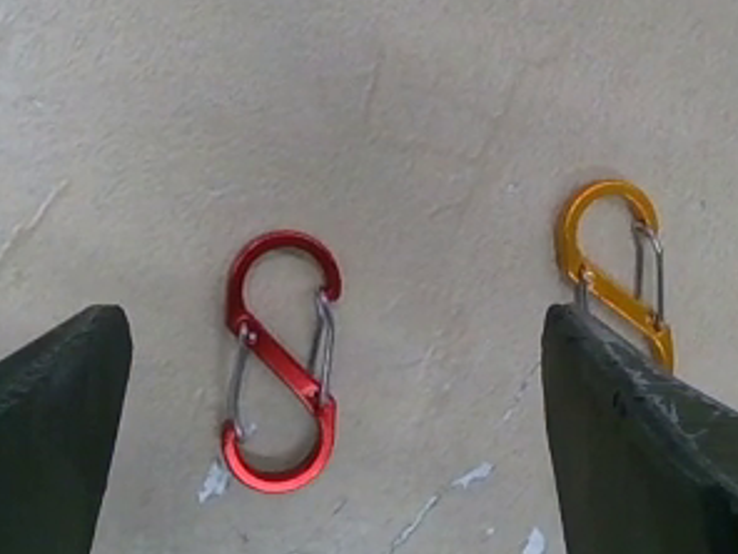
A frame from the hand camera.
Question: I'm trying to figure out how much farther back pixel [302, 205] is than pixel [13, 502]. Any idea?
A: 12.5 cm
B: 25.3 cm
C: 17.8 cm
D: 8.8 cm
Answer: D: 8.8 cm

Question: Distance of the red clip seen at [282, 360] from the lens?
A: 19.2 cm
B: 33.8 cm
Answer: A: 19.2 cm

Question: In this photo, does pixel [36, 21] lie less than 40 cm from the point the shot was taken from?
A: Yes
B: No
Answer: A: Yes

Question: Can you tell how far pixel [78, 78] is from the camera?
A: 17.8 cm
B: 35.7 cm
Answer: A: 17.8 cm

